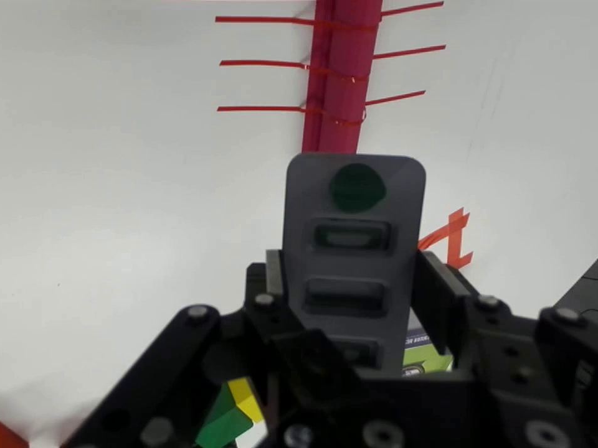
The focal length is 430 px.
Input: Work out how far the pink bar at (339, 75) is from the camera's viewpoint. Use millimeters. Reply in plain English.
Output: The camera is 278 millimetres from the pink bar at (339, 75).
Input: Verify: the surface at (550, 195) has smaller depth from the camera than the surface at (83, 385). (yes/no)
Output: no
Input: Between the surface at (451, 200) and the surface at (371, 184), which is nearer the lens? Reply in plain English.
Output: That's the surface at (371, 184).
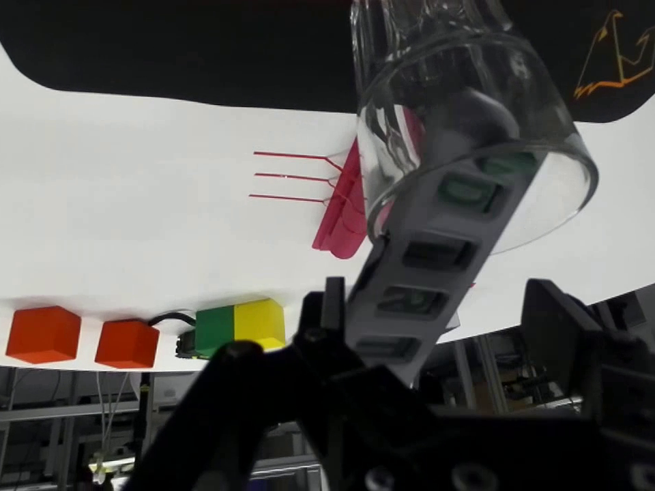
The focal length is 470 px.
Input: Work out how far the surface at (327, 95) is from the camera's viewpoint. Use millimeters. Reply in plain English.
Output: The camera is 270 millimetres from the surface at (327, 95).
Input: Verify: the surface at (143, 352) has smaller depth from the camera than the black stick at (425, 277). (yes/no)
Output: no
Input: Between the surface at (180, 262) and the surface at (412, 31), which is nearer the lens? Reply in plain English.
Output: That's the surface at (412, 31).
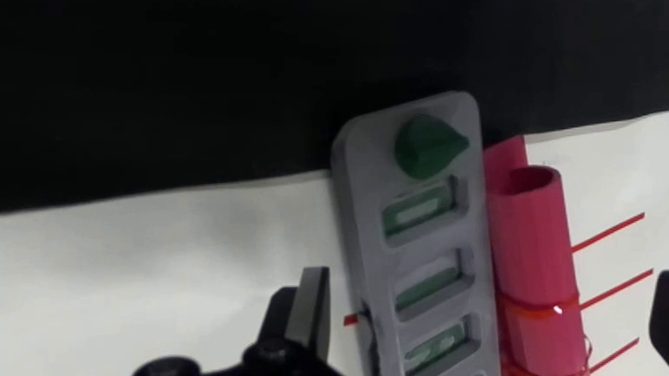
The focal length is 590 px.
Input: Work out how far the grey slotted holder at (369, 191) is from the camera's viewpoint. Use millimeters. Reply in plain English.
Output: The camera is 159 millimetres from the grey slotted holder at (369, 191).
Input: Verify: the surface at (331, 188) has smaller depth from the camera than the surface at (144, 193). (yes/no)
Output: no
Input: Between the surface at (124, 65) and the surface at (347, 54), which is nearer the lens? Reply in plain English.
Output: That's the surface at (124, 65).
